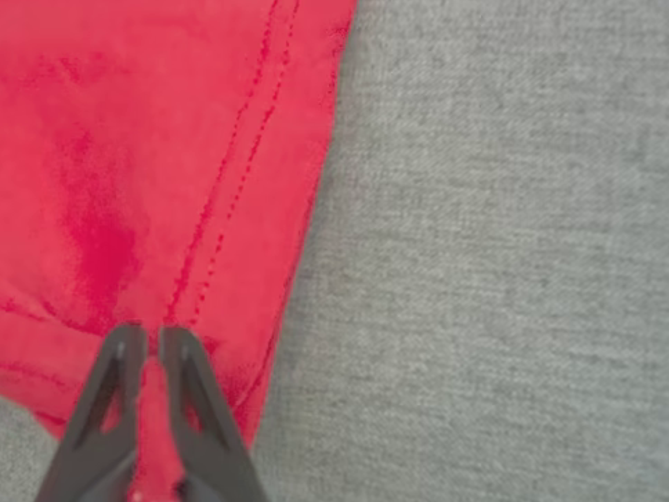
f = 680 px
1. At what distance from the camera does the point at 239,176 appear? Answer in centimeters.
15 centimeters
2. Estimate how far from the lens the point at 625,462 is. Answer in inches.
5 inches
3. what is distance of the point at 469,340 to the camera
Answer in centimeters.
14 centimeters
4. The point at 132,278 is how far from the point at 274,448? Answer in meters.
0.05 meters
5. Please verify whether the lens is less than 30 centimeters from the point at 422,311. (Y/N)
Y
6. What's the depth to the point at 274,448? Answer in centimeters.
14 centimeters
